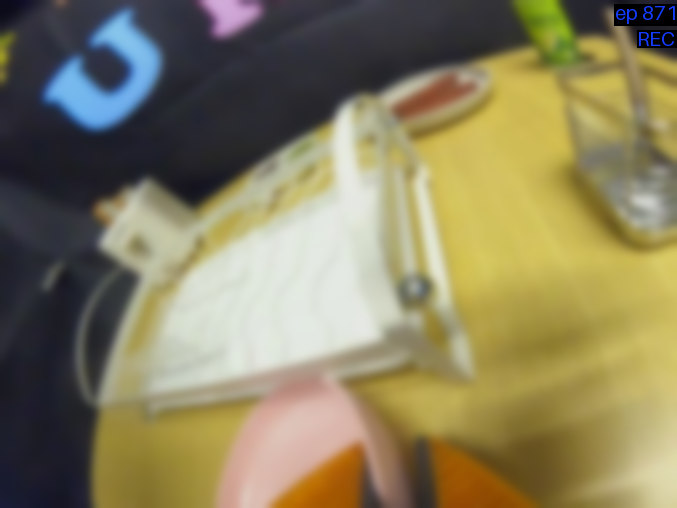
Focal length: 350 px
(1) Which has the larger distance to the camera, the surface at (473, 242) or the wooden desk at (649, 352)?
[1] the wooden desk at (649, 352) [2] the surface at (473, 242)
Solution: [2]
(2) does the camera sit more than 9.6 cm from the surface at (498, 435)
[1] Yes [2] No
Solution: [1]
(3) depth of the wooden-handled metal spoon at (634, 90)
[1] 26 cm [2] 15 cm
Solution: [2]
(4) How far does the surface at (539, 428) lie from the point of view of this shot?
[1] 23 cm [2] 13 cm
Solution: [2]
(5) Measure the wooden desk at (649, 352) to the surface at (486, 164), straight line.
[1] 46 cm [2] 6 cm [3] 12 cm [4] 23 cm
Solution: [4]
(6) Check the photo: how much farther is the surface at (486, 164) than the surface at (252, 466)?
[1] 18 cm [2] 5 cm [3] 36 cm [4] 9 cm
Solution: [4]
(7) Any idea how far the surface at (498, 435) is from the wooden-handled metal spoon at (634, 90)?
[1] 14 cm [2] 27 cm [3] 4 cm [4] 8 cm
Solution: [2]
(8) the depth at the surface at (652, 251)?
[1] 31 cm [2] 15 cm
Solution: [2]
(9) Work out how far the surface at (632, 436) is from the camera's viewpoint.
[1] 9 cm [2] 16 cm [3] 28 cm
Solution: [1]
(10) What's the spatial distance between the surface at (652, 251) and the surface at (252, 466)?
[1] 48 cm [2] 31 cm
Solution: [2]
